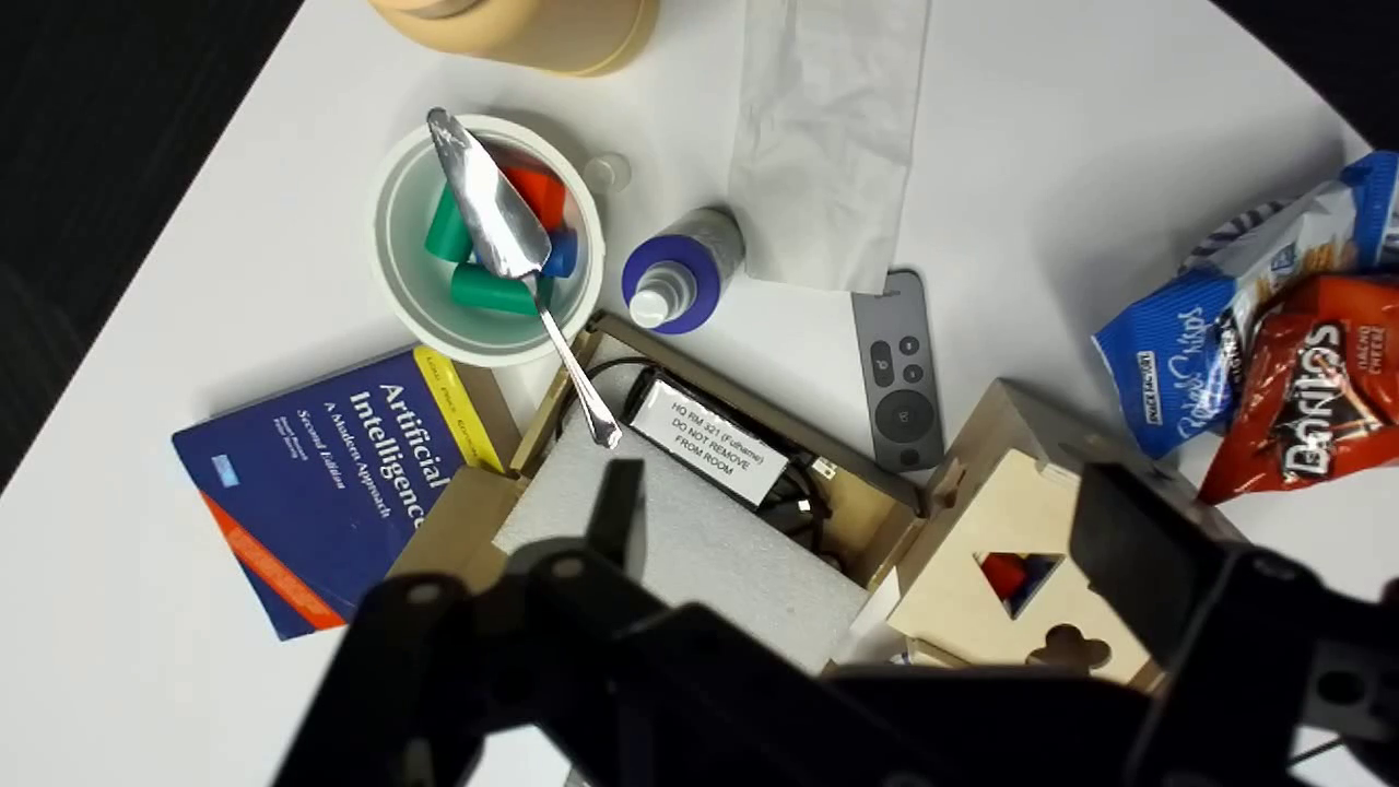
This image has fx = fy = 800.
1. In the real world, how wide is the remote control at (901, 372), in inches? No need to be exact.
2 in
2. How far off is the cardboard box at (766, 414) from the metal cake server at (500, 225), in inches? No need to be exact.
8 in
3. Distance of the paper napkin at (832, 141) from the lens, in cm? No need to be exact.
50 cm
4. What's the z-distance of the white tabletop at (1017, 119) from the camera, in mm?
479 mm
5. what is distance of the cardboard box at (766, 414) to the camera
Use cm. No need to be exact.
54 cm
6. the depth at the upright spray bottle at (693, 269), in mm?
397 mm
